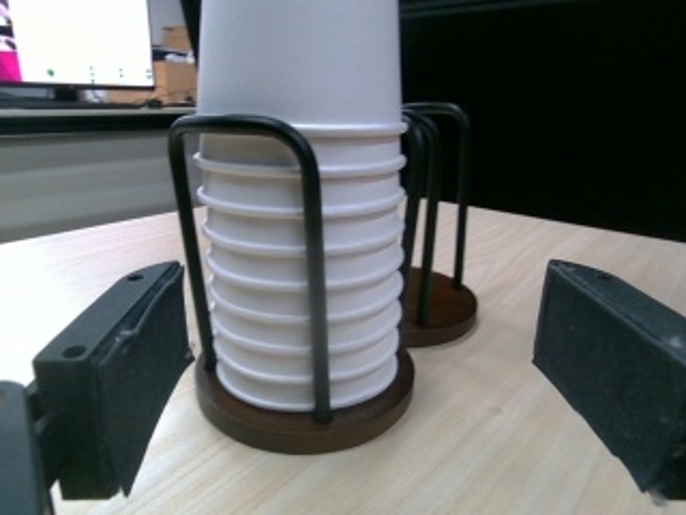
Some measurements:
Q: Which is closer to the camera if you compare the spot at column 616, row 22 and the spot at column 80, row 164? Answer in a sentence.
A: The spot at column 616, row 22 is closer to the camera.
Q: Who is nearer to the camera, the spot at column 288, row 331 or the spot at column 299, row 39? Answer in a sentence.
A: Pretty sure it's the spot at column 299, row 39.
Q: Along the viewing direction, how far away is the spot at column 292, row 114? Tell me briefly.
A: Looks like 15.4 cm.
